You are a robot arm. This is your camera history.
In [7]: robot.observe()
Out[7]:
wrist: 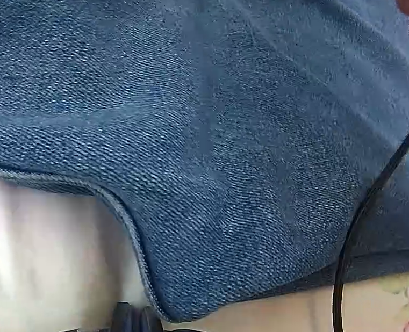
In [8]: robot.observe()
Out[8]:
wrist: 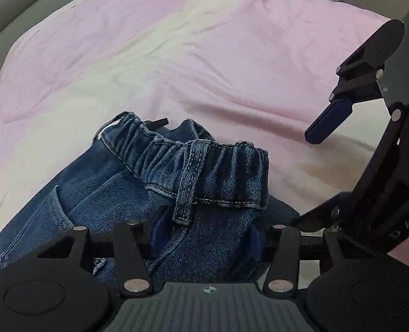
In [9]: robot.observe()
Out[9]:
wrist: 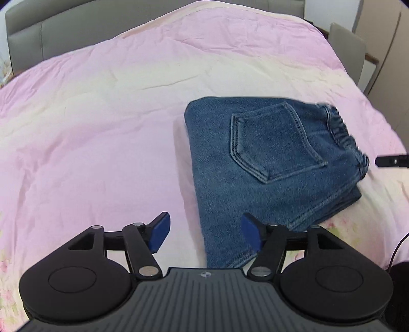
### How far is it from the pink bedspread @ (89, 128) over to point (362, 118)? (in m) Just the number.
0.707

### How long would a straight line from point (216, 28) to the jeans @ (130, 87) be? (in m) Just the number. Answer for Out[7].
0.060

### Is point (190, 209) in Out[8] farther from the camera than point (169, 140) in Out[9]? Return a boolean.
False

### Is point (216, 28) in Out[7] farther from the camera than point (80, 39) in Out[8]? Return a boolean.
False

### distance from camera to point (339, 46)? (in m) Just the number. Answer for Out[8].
0.289

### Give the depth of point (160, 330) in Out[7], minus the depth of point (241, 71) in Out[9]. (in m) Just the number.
-0.351

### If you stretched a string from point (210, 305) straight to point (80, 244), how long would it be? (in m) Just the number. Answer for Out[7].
0.052

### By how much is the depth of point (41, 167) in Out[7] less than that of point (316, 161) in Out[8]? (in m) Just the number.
0.092

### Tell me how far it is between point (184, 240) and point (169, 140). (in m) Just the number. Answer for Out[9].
0.165

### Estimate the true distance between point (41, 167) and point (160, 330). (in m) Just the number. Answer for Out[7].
0.063

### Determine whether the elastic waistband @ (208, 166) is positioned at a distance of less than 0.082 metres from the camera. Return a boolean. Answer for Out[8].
False

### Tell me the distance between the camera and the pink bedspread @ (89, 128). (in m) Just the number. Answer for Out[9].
0.312

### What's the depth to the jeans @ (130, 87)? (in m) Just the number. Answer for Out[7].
0.142

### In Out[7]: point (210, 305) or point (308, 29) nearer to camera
point (210, 305)

